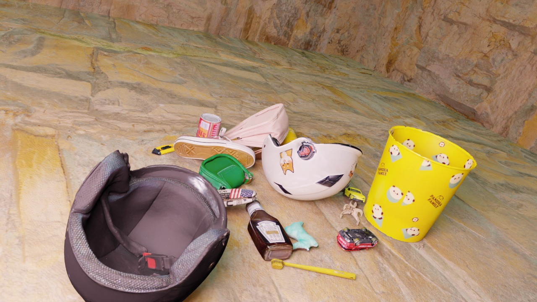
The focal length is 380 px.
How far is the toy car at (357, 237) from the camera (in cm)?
94.4
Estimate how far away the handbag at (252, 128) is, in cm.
122.7
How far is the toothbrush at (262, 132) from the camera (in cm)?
128.8
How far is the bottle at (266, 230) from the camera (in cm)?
89.5
